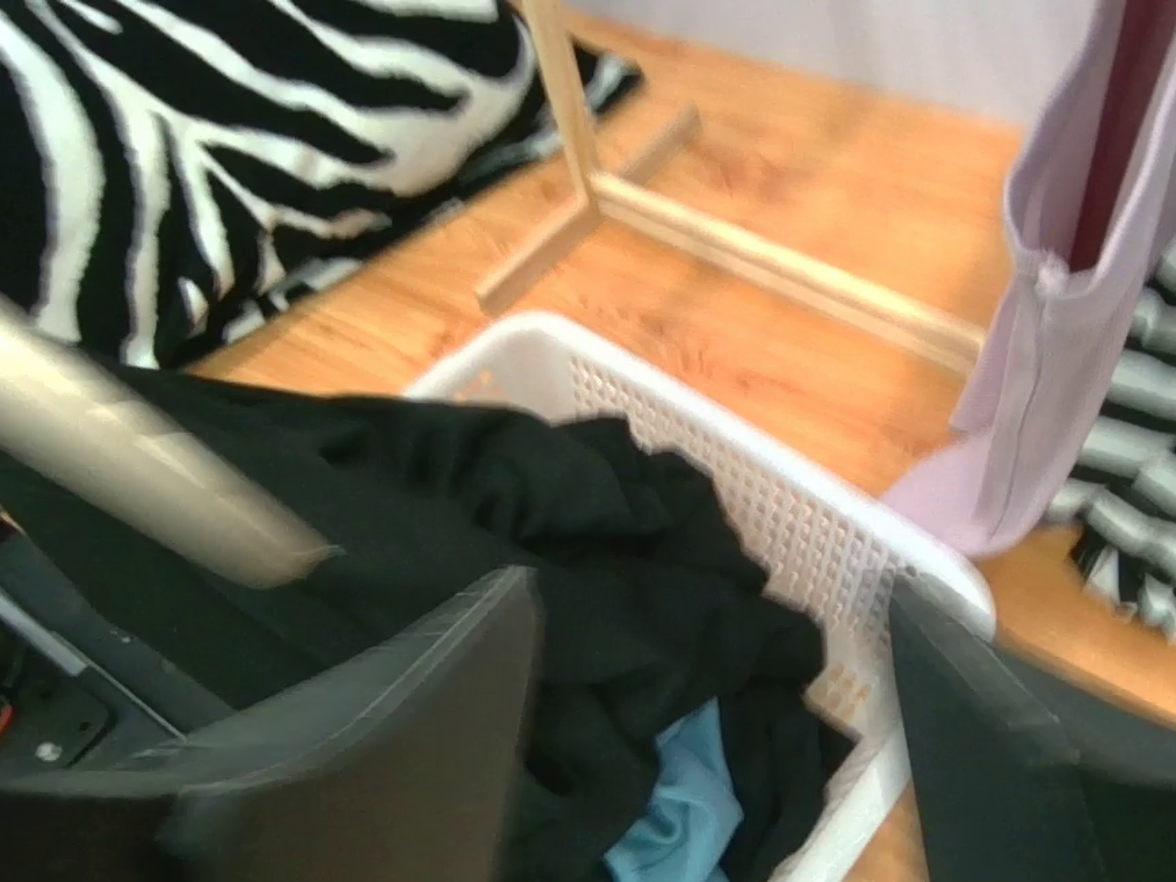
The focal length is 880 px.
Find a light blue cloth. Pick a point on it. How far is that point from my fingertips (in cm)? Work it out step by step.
Where the fingertips would meet: at (703, 586), depth ≈ 14.9 cm
Light blue cloth: at (676, 824), depth ≈ 36.7 cm
Forward = object depth − fingertip depth = 36.7 − 14.9 = 21.8 cm
Right of the fingertips ≈ -1.2 cm
Down from the fingertips ≈ 12.5 cm
Straight-line distance = √(forward² + right² + down²) = √(21.8² + (-1.2)² + 12.5²) = 25.2 cm
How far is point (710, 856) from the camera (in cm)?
36.0
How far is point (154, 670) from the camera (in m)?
0.560
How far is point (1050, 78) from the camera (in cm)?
69.9
